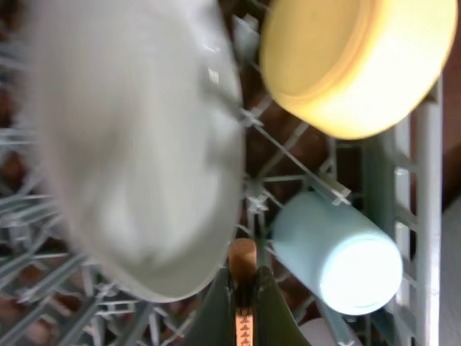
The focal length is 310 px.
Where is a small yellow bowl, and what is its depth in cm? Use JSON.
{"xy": [354, 56], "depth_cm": 15.1}
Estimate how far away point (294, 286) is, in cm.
29.6
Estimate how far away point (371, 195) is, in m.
0.26
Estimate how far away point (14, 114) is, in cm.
27.7
